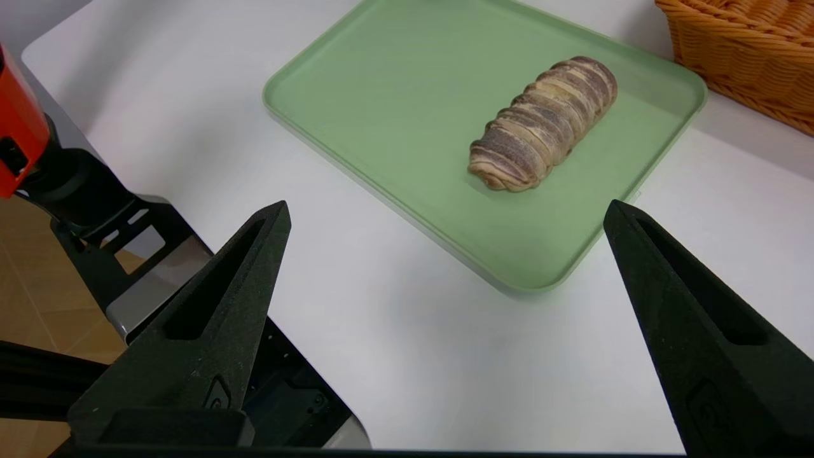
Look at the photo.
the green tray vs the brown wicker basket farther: green tray
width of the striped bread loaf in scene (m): 0.066
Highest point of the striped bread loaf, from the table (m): 0.046
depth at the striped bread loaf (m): 0.329
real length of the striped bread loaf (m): 0.148
